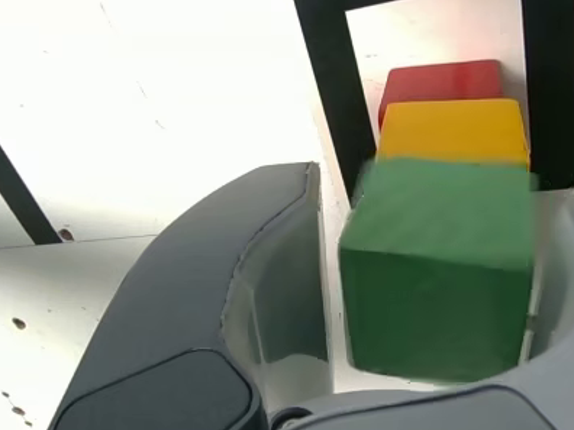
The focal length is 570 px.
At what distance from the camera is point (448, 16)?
0.657 feet

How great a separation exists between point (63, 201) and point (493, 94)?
0.733 feet

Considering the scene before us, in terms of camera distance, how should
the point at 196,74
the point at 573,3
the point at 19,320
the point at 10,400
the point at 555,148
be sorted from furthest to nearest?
the point at 10,400, the point at 19,320, the point at 196,74, the point at 555,148, the point at 573,3

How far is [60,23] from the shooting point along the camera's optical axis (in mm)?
243

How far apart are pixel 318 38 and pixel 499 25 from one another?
66 mm

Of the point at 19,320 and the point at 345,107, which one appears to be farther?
the point at 19,320

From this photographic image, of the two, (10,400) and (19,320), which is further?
(10,400)

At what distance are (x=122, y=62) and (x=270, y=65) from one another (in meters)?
0.066

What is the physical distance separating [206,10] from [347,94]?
6.4 centimetres

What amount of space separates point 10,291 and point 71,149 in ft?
0.442

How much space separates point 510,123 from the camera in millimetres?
157

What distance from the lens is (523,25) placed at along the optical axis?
0.195m

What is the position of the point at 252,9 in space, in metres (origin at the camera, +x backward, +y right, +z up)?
(-0.217, -0.013, 0.079)

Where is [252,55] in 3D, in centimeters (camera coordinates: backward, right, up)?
(-22.8, -1.3, 6.4)

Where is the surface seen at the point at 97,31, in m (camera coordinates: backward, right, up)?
(-0.240, -0.079, 0.077)

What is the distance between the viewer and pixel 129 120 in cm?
26.2

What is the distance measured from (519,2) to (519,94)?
0.113ft

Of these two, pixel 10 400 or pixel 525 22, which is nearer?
pixel 525 22

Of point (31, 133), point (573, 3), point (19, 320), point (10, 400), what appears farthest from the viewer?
point (10, 400)

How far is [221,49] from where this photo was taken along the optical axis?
230 mm

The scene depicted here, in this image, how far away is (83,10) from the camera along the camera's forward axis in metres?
0.236

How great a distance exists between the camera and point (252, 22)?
0.722 ft

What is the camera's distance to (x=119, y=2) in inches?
9.04
